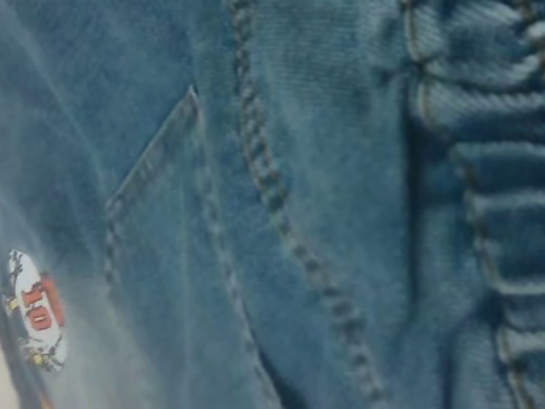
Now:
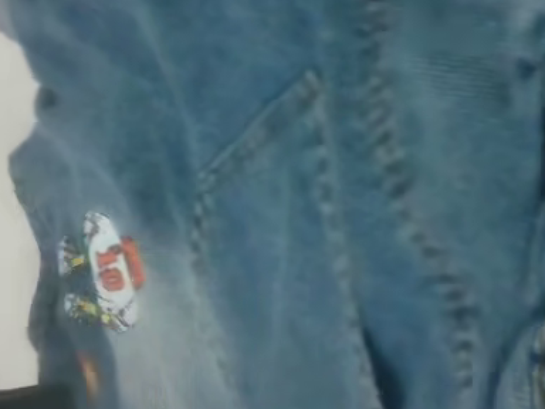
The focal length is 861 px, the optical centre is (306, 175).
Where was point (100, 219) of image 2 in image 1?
[22, 257]
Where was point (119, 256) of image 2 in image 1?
[43, 293]
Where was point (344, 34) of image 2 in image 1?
[216, 47]
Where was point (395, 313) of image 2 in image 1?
[288, 331]
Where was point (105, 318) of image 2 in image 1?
[38, 359]
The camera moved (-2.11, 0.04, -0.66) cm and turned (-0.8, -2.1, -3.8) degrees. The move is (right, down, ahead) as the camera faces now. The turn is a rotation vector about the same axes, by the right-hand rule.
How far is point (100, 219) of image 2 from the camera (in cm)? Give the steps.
In image 1: (22, 257)
Lens distortion: small
Corrected for the turn = (22, 257) rotated by (0.8, 2.1, 3.8) degrees = (53, 226)
Shift in x = 53 - 100 = -47 px
Pixels from centre = 53 - 306 = -253 px
Depth = (focal length · move right - pixels from centre · move ahead) / shift = (861 · (-2.11) - (-253) · (-0.66)) / (-47) = (-1816.71 - 166.98) / (-47) = -1983.69 / (-47) = 42.2 cm
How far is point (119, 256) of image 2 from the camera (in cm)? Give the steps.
In image 1: (43, 293)
Lens distortion: small
Corrected for the turn = (43, 293) rotated by (0.8, 2.1, 3.8) degrees = (71, 263)
Shift in x = 71 - 119 = -48 px
Pixels from centre = 71 - 306 = -235 px
Depth = (focal length · move right - pixels from centre · move ahead) / shift = (861 · (-2.11) - (-235) · (-0.66)) / (-48) = (-1816.71 - 155.1) / (-48) = -1971.81 / (-48) = 41.1 cm
